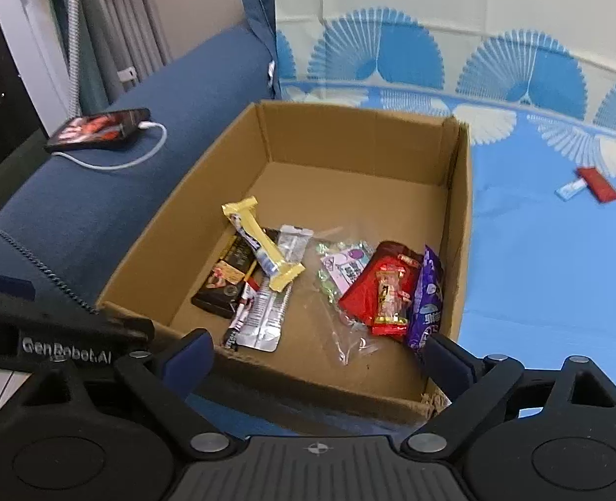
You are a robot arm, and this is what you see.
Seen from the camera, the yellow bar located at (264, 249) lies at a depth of 14.9 inches.
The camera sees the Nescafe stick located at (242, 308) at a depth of 14.2 inches.
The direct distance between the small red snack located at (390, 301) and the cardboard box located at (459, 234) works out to 3.5 inches.
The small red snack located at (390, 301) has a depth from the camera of 13.1 inches.
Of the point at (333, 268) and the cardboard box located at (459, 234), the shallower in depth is the cardboard box located at (459, 234).
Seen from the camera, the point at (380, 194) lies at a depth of 18.6 inches.
